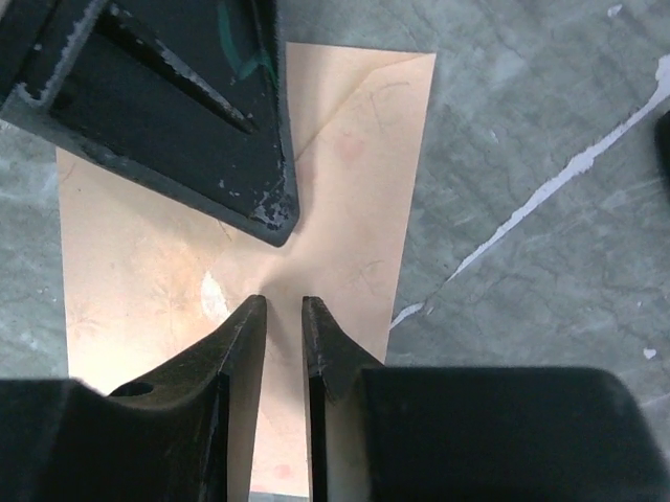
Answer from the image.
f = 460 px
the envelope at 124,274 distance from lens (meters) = 0.149
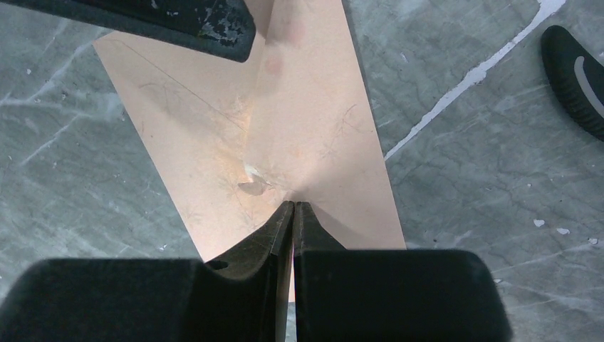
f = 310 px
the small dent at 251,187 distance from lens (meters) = 0.154
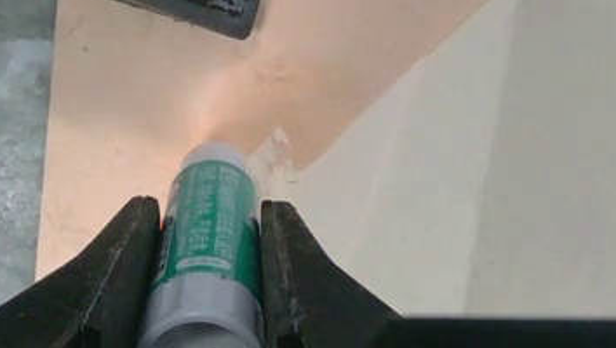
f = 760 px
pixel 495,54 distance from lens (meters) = 0.191
